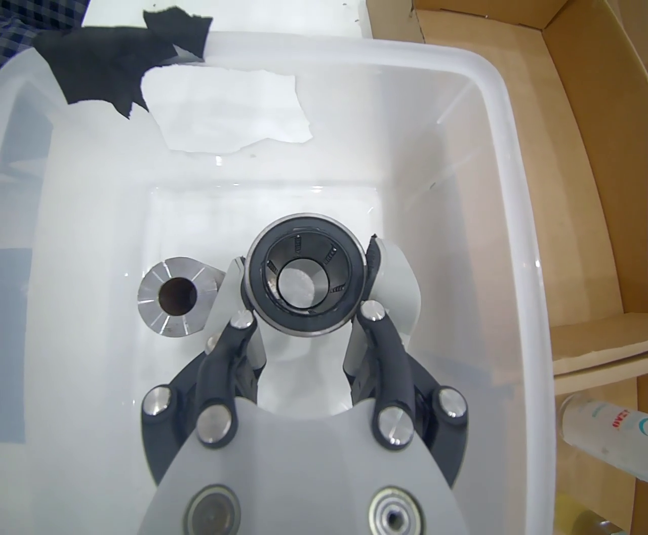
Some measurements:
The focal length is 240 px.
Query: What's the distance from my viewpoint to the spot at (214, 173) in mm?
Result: 164
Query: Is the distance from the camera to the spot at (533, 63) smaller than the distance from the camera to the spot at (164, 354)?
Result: No.
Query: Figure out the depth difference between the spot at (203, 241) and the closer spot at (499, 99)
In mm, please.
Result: 79
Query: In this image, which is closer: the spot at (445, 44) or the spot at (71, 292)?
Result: spot at (71, 292)
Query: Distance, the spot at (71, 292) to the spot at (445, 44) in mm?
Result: 340
